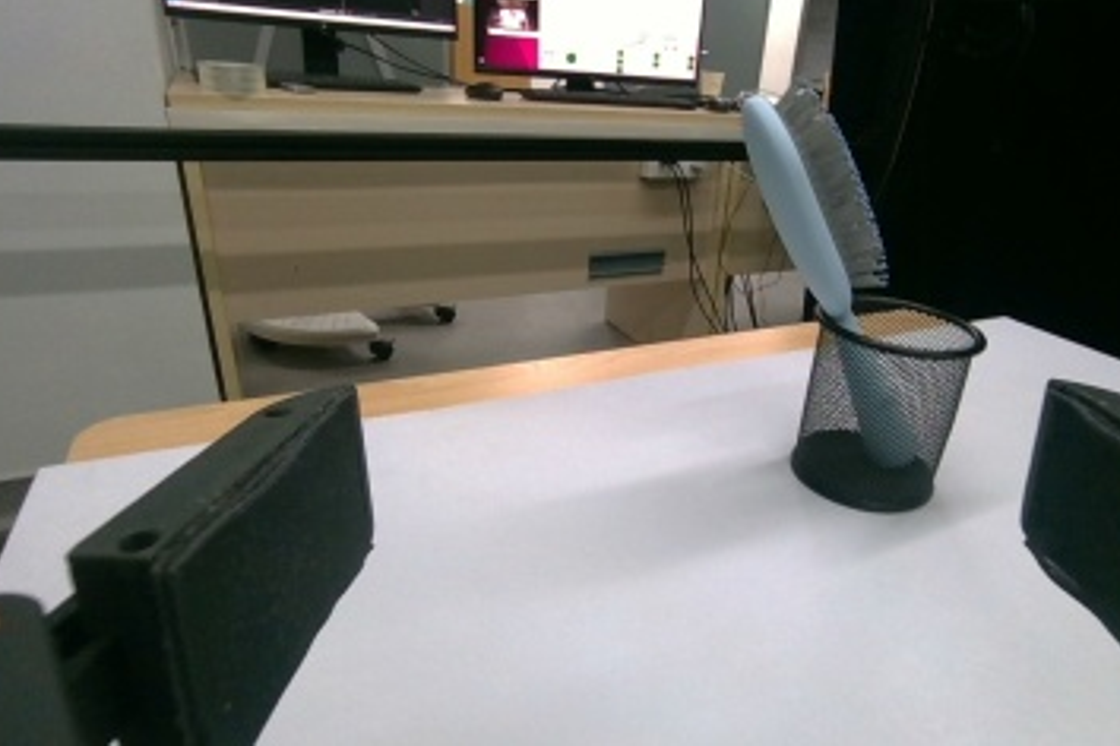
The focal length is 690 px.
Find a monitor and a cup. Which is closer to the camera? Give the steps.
Monitor: pixel (583, 36), depth ≈ 173.8 cm
Cup: pixel (890, 368), depth ≈ 34.3 cm
Compare the depths: 34.3 < 173.8
Closer to the camera: cup
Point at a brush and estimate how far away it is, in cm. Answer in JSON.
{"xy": [802, 162], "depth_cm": 31.0}
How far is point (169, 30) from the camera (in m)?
1.333
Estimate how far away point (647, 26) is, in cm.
178.4
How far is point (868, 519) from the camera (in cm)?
37.0
